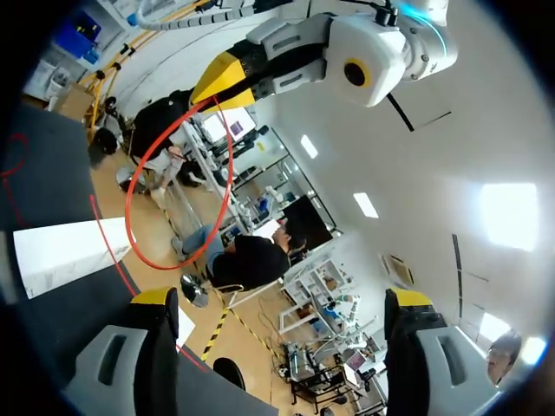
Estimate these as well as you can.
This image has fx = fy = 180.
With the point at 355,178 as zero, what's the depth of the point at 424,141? -2.02 m
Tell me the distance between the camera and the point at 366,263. 4.57 m
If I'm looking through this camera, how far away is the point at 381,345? 3.72 m
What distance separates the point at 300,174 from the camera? 5.74 m
